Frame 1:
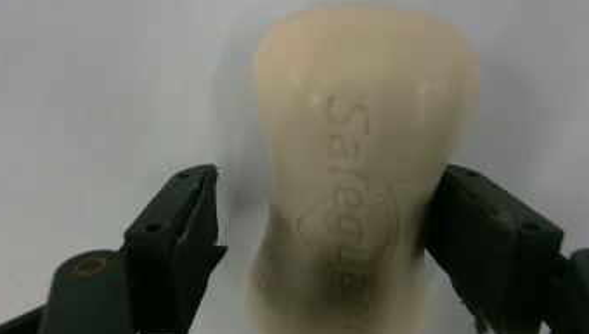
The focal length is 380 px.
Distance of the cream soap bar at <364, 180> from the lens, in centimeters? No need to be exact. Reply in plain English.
I'd estimate 8 cm.
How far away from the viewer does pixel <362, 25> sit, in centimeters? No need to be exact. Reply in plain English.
I'd estimate 8 cm.
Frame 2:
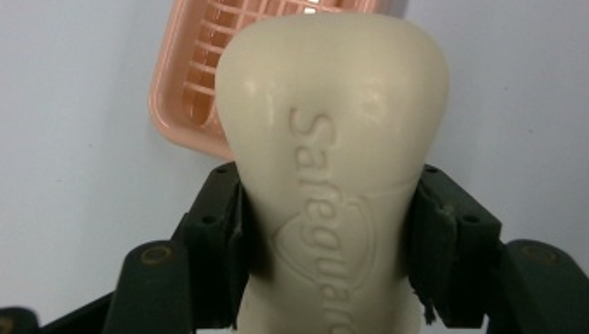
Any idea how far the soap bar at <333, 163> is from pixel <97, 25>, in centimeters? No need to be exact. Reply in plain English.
About 20 cm.
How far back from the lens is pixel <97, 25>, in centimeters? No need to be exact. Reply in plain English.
Close to 22 cm.
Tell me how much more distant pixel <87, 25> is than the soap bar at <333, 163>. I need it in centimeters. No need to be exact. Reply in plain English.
Roughly 14 cm.
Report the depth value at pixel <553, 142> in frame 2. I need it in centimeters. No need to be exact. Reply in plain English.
It's roughly 16 cm from the lens.
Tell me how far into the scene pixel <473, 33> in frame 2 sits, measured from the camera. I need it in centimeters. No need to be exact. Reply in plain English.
The camera is 17 cm from pixel <473, 33> in frame 2.
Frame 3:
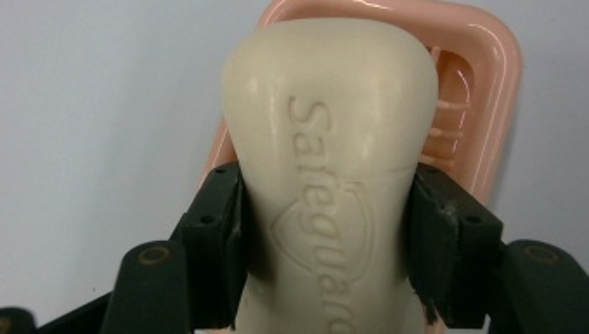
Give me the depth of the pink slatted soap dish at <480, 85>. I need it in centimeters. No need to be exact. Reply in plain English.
About 12 cm.
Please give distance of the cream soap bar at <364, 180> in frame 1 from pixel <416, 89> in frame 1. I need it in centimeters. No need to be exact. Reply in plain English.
It comes to 2 cm.
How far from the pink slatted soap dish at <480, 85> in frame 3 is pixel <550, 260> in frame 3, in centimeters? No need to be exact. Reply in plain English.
Roughly 7 cm in a straight line.
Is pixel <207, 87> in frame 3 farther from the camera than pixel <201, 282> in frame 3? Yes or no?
yes
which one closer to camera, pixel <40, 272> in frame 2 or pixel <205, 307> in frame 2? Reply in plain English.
pixel <205, 307> in frame 2
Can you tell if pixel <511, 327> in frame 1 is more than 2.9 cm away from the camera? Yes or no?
yes
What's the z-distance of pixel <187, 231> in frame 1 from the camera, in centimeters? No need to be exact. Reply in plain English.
Somewhere near 8 cm.
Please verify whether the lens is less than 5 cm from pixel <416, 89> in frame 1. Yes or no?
no
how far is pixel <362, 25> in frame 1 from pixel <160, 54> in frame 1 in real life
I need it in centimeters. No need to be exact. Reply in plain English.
Estimated: 6 cm.
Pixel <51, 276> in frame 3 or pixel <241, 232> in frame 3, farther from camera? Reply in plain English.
Farther: pixel <51, 276> in frame 3
